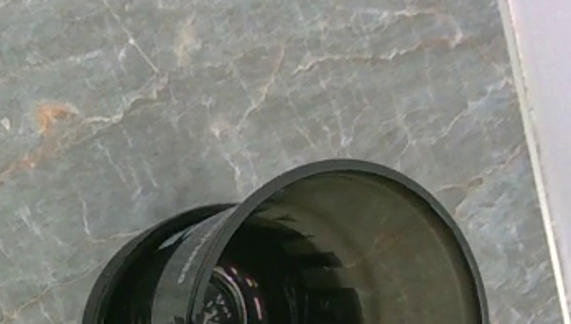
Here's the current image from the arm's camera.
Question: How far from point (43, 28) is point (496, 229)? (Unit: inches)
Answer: Approx. 10.3 inches

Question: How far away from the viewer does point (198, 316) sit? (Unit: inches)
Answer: Approx. 5.5 inches

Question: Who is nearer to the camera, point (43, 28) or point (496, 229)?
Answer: Point (43, 28)

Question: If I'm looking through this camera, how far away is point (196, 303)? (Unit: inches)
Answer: Approx. 5.5 inches

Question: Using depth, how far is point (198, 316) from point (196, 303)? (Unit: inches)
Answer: Approx. 0.1 inches

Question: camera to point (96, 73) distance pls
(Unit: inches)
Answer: Approx. 13.4 inches

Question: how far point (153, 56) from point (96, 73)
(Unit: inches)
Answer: Approx. 1.2 inches

